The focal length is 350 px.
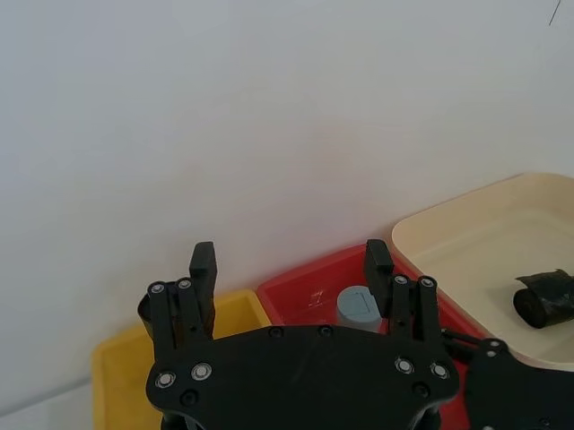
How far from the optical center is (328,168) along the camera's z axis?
1.355ft

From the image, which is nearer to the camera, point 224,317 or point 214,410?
point 214,410

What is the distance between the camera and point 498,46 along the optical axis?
40.4 cm

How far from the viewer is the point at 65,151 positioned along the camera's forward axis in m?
0.28

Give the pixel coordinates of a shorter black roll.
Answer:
(543, 300)

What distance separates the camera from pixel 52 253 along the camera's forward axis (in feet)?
1.04

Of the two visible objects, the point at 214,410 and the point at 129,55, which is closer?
the point at 214,410

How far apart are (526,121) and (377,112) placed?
270 millimetres

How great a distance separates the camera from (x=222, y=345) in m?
0.11

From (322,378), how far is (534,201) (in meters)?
0.68

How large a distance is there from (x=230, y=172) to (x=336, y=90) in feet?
0.45

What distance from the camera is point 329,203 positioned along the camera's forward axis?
1.454ft

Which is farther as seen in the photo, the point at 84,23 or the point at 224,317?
the point at 224,317

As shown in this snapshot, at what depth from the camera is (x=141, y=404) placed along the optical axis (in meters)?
0.37

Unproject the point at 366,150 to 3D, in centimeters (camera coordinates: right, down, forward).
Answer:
(9.6, -7.8, 42.2)

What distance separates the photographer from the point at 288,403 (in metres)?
0.09

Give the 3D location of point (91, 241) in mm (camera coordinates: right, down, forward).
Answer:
(-182, 23, 329)

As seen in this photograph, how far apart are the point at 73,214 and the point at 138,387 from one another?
20.4cm
